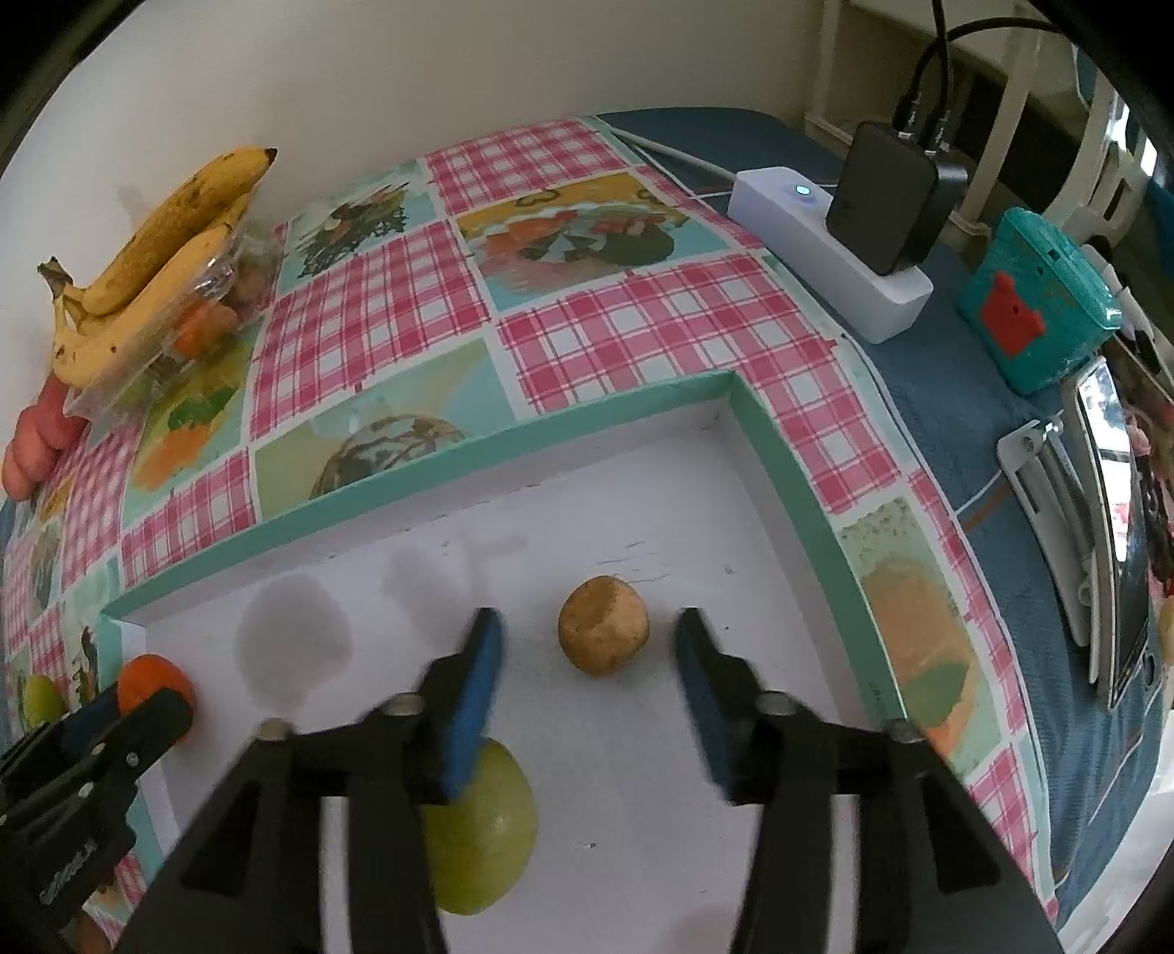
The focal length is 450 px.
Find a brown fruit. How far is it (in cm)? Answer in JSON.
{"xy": [604, 624], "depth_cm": 10.8}
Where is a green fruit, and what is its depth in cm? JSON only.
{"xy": [481, 830], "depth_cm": 8.0}
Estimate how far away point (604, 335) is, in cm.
16.3
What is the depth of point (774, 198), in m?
0.17
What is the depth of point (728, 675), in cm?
8.1
